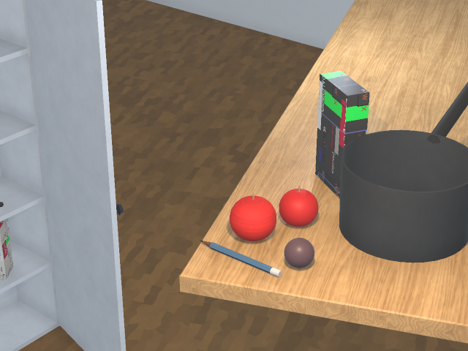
What's the distance to the pencil at (243, 258) from the camera position? Report lengths in m.
1.34
How far off is the ball at (299, 253) from the box at (338, 123)? Report lengths in m.
0.25
I'd like the distance from the camera to the pot at (401, 212). Report lengths in m.
1.31
The ball at (299, 253) — depth? Report lengths in m.
1.31
From this vantage point, how far off is the spot at (199, 145)? Report lengths in m.
3.75
